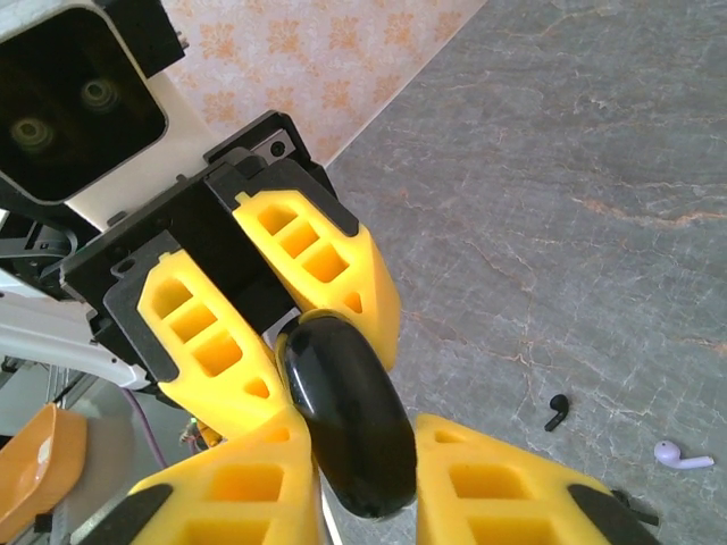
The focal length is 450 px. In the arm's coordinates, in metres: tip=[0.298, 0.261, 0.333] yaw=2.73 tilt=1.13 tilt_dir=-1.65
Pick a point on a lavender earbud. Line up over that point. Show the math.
Lavender earbud: at (666, 453)
Spot straight below the gripper: (369, 435)
Gap right in the image ≈ 0.040 m
Gap up in the image ≈ 0.037 m (measured parallel to the ground, though from here the point appears below the landing spot)
Image right, in the arm's axes = (cos(yaw), sin(yaw)) = (cos(2.73), sin(2.73)) = (-0.916, 0.400)
Image up, in the arm's axes = (-sin(yaw), cos(yaw)) = (-0.400, -0.916)
Move = gap right * image right + gap up * image up = 0.040 * (-0.916, 0.400) + 0.037 * (-0.400, -0.916) = (-0.051, -0.018) m
New position = tip + move = (0.298, 0.261) + (-0.051, -0.018) = (0.247, 0.243) m
Length of the move = sqrt((-0.051)^2 + (-0.018)^2) = 0.054 m
Lined up before the move (within 0.02 m)? 0.054 >= 0.02, so no
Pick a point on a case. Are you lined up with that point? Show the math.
Case: at (347, 419)
Spot straight below the gripper: (369, 435)
Gap right in the image ≈ 0.002 m
Gap up in the image ≈ 0.001 m
Image right, in the arm's axes = (cos(yaw), sin(yaw)) = (cos(2.73), sin(2.73)) = (-0.916, 0.400)
Image up, in the arm's axes = (-sin(yaw), cos(yaw)) = (-0.400, -0.916)
Move = gap right * image right + gap up * image up = 0.002 * (-0.916, 0.400) + 0.001 * (-0.400, -0.916) = (-0.002, 0.000) m
New position = tip + move = (0.298, 0.261) + (-0.002, 0.000) = (0.296, 0.261) m
Length of the move = sqrt((-0.002)^2 + 0.000^2) = 0.002 m
Lined up (within 0.02 m)? 0.002 < 0.02, so yes
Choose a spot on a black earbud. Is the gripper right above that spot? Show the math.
Black earbud: at (558, 405)
Spot straight below the gripper: (369, 435)
Gap right in the image ≈ -0.023 m (measured parallel to the ground, though from here the point appears right of the landing spot)
Gap up in the image ≈ 0.080 m
Image right, in the arm's axes = (cos(yaw), sin(yaw)) = (cos(2.73), sin(2.73)) = (-0.916, 0.400)
Image up, in the arm's axes = (-sin(yaw), cos(yaw)) = (-0.400, -0.916)
Move = gap right * image right + gap up * image up = -0.023 * (-0.916, 0.400) + 0.080 * (-0.400, -0.916) = (-0.011, -0.082) m
New position = tip + move = (0.298, 0.261) + (-0.011, -0.082) = (0.287, 0.179) m
Length of the move = sqrt((-0.011)^2 + (-0.082)^2) = 0.083 m
Lined up (within 0.02 m)? 0.083 >= 0.02, so no
